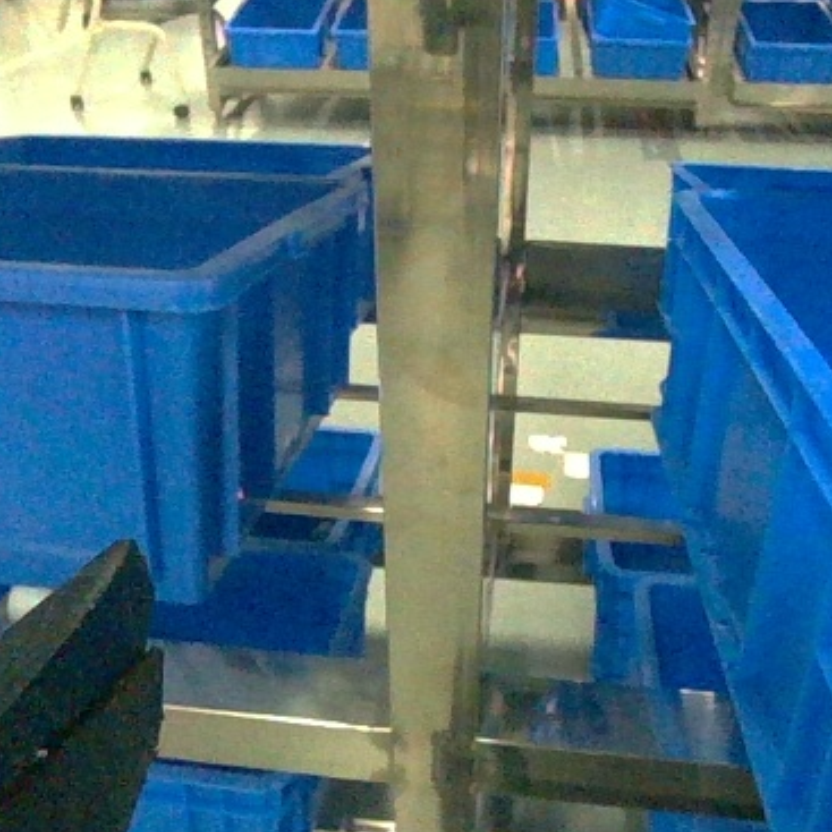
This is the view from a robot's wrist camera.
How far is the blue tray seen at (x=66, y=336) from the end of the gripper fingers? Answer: 36.6 centimeters
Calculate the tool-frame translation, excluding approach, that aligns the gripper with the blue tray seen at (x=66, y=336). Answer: left: 18.4 centimeters / down: 12.8 centimeters
